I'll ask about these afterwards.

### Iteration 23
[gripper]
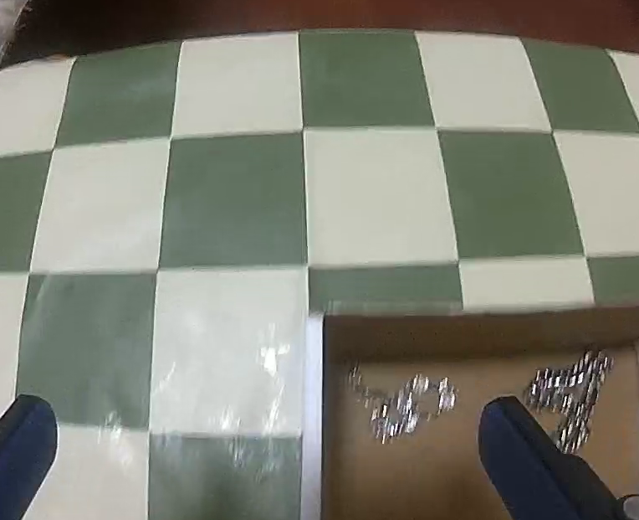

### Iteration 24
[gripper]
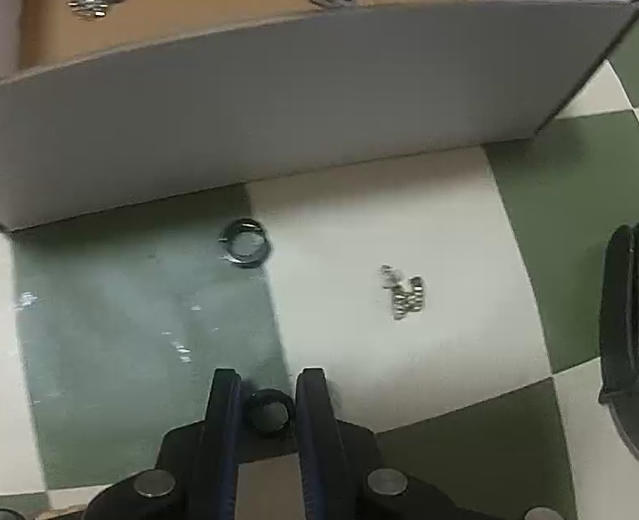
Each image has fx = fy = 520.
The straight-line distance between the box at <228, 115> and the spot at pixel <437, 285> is 8 centimetres.
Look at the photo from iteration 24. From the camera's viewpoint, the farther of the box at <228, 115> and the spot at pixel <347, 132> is the spot at pixel <347, 132>.
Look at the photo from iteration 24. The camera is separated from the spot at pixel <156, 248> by 14 centimetres.
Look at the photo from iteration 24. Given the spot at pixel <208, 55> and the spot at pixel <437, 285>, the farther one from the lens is the spot at pixel <437, 285>.
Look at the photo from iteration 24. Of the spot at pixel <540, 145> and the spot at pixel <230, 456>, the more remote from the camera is the spot at pixel <540, 145>.
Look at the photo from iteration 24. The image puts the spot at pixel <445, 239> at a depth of 15 centimetres.
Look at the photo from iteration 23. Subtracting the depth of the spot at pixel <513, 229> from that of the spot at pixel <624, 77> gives 4 centimetres.
